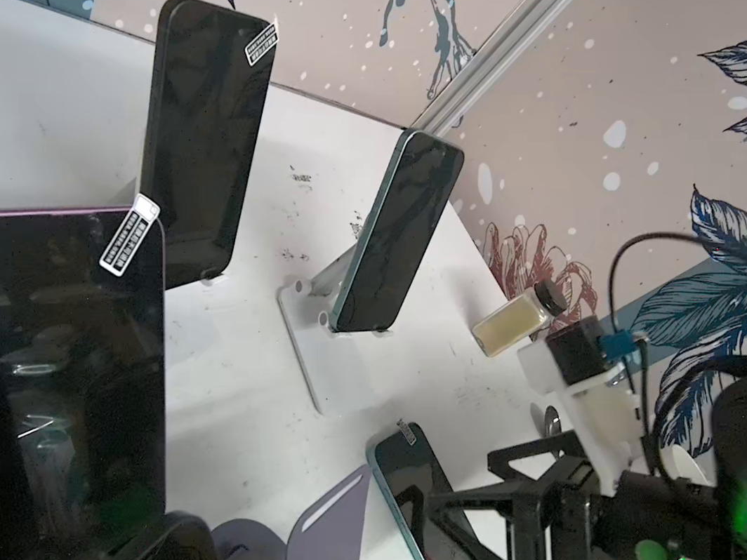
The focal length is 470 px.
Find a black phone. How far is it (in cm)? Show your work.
Position in the image: (215, 44)
Endpoints: (188, 283), (219, 6)
Size in pixels = √((219 - 188)² + (283 - 6)²) = 279 px
Actual size ≈ 14.4 cm
Depth = focal length × actual size / size in pixels = 470 × 14.4 / 279 = 24.3 cm
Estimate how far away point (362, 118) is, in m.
0.720
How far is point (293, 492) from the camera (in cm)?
32.1
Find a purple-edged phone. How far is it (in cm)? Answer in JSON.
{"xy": [55, 322], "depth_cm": 16.4}
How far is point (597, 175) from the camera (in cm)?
69.3
